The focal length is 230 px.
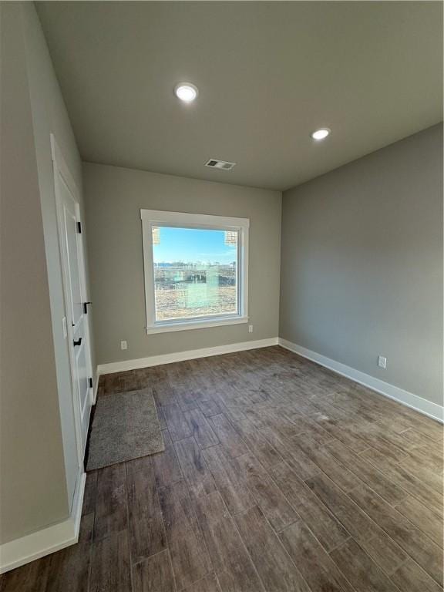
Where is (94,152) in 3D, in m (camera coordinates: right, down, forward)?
(-1.42, -1.60, 2.56)

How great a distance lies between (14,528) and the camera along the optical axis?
111 cm

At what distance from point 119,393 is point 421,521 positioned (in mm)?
2688

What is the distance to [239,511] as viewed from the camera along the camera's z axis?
138 centimetres

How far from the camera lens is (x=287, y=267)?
402 cm

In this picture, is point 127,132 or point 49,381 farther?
point 127,132

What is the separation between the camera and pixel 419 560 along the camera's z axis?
3.75ft

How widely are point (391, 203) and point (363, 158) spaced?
0.68m

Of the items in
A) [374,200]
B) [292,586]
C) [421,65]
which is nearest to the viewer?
[292,586]

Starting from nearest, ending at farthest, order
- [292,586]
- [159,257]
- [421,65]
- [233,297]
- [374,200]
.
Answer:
[292,586], [421,65], [374,200], [159,257], [233,297]

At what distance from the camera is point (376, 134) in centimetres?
224

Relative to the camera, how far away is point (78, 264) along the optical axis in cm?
218

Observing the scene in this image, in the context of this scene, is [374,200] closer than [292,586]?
No

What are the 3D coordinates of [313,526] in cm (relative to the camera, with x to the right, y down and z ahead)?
(51, 129, 129)

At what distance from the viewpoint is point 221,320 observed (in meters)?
3.80

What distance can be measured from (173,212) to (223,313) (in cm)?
176

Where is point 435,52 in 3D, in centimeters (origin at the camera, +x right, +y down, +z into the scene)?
(128, -146, 138)

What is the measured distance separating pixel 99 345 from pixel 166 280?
1.26 meters

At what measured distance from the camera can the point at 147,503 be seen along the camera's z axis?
4.68 ft

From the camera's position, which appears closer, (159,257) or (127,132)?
(127,132)

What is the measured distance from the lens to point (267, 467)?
1681mm

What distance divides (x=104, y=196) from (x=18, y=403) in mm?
2623

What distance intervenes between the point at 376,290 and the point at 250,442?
7.00 feet
